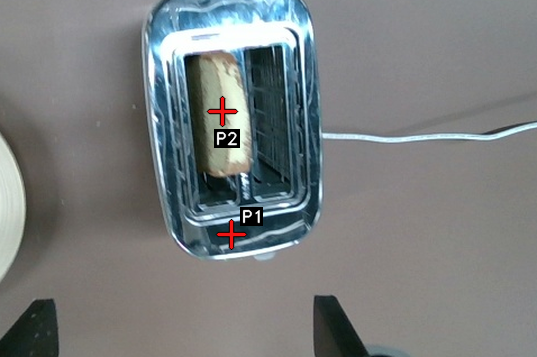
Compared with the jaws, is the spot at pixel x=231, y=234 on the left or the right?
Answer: right
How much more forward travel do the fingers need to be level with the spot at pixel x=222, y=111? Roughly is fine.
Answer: 19 cm
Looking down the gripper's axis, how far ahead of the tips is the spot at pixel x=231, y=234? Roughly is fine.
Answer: 23 cm
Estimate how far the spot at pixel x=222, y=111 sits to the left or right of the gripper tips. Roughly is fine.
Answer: 2 cm to the right
